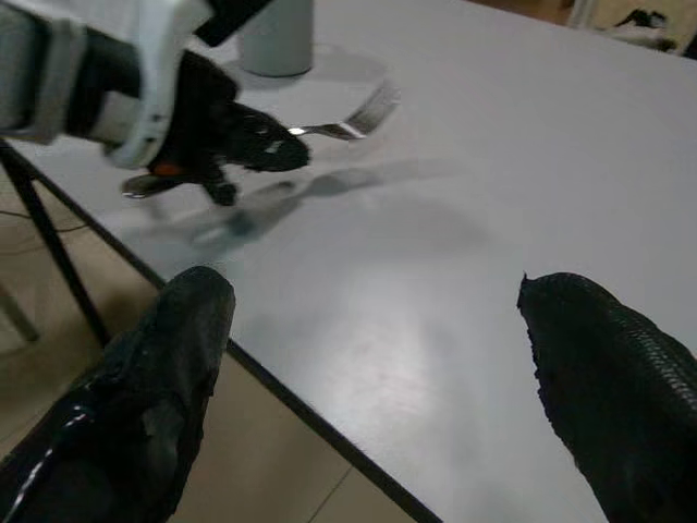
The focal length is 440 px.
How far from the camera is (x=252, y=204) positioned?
28.4 cm

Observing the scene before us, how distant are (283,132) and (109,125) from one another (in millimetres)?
102

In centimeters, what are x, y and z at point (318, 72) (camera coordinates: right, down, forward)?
(-2.7, -17.6, 42.9)

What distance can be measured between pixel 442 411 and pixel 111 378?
0.542ft

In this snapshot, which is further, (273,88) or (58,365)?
(58,365)

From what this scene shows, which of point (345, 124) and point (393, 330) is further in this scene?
point (345, 124)

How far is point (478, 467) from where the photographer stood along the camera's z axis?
0.592ft

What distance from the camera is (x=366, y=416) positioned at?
0.640 ft

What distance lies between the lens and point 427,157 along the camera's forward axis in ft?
1.09

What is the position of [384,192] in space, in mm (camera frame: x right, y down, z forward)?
(26, -43, 304)

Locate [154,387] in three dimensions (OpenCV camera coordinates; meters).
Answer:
(-0.028, 0.019, 0.064)

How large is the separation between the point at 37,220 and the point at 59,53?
679 mm

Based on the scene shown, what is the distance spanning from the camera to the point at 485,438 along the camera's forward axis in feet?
0.62

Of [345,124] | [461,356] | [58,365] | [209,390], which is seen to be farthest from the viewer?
[58,365]

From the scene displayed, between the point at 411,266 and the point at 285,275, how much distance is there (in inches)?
2.82

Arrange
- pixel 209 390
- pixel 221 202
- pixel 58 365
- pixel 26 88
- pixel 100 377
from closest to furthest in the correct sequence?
pixel 100 377, pixel 209 390, pixel 26 88, pixel 221 202, pixel 58 365

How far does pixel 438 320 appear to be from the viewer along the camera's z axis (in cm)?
23.1

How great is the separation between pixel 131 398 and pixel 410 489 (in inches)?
5.74

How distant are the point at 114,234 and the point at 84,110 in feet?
0.30

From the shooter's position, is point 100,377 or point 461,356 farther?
point 461,356

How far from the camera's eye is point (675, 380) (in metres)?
0.06

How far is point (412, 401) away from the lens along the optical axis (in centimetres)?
20.1

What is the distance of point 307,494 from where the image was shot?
0.79 m
